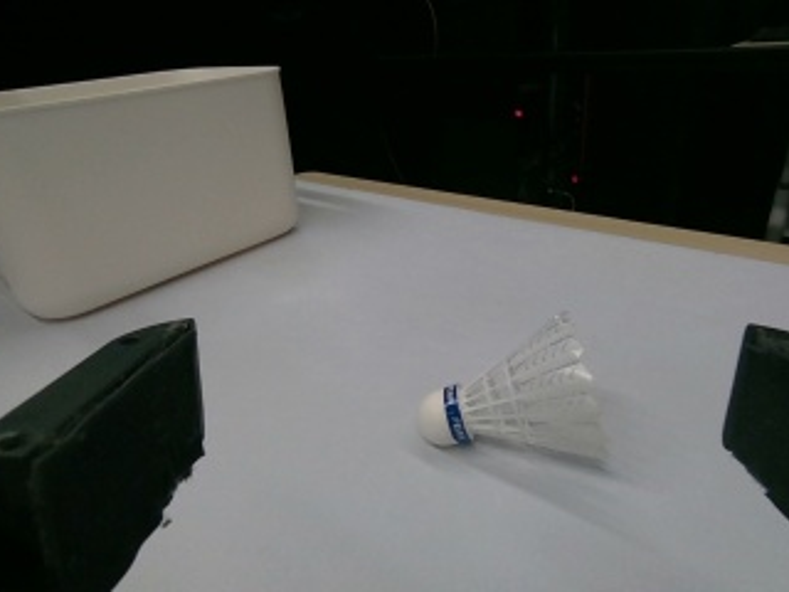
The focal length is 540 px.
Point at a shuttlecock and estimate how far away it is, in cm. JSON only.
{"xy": [516, 400], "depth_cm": 22.0}
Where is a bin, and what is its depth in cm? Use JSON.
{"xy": [109, 173], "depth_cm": 37.6}
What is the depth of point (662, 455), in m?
0.230
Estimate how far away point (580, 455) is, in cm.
23.4
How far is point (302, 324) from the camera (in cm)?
36.2
